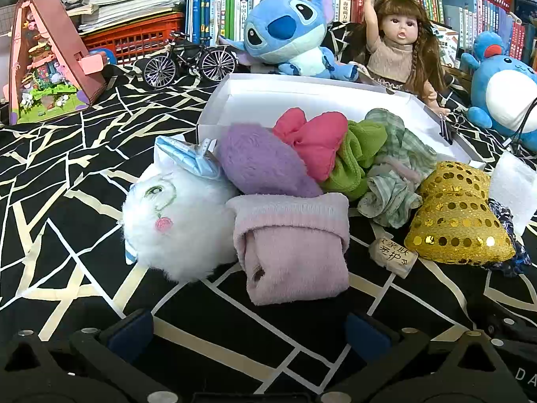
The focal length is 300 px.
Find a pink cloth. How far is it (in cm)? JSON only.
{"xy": [291, 243], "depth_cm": 14.1}
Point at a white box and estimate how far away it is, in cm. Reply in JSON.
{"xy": [247, 97], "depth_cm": 40.3}
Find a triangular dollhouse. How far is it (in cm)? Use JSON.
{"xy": [55, 78], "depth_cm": 37.5}
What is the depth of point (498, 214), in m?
0.188
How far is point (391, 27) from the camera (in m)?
0.380
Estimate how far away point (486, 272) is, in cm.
17.6
